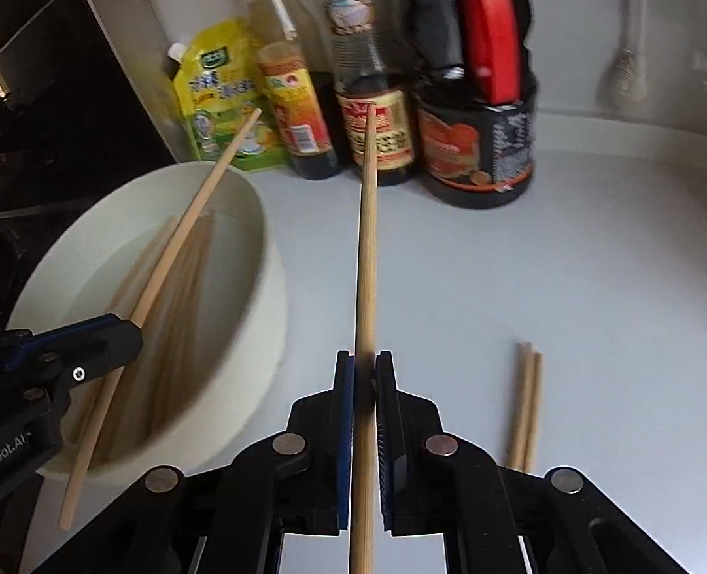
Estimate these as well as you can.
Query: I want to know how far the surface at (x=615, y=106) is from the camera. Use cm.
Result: I'd say 30.0 cm.
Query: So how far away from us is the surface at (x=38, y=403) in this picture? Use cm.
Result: Looks like 8.3 cm.
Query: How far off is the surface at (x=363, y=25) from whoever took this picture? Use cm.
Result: Close to 24.9 cm.
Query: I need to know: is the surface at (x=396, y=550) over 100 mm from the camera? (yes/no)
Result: Yes
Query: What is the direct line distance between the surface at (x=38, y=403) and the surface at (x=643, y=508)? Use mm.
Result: Looks like 287 mm.
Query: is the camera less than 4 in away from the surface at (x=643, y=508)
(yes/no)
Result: No
